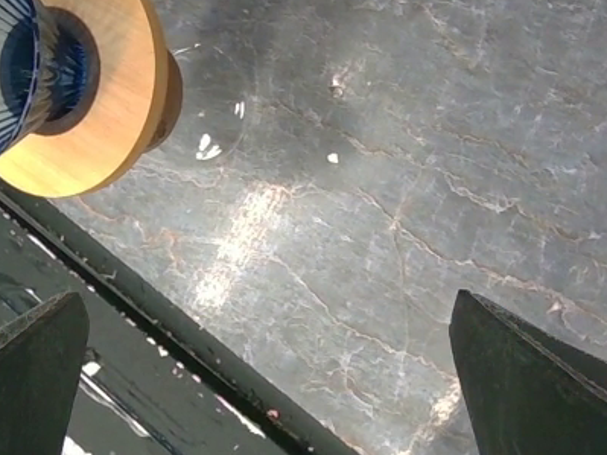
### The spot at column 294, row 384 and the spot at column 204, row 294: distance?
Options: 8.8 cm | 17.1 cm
8.8 cm

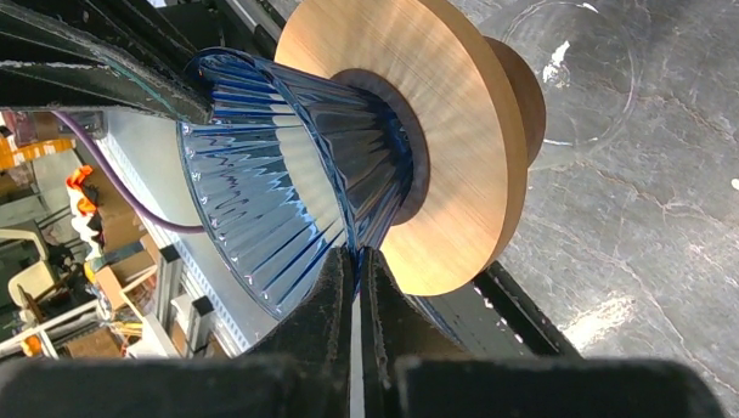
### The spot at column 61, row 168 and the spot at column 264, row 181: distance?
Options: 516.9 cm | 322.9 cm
516.9 cm

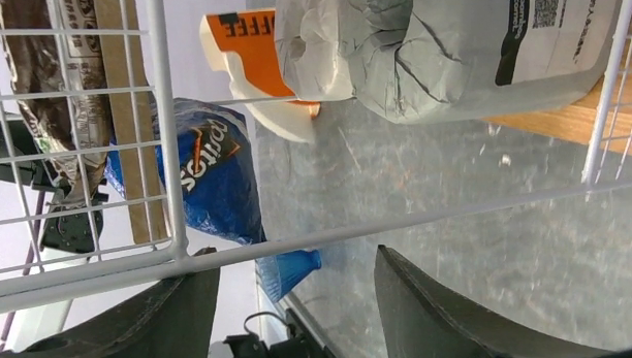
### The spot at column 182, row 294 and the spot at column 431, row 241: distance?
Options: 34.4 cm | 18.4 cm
34.4 cm

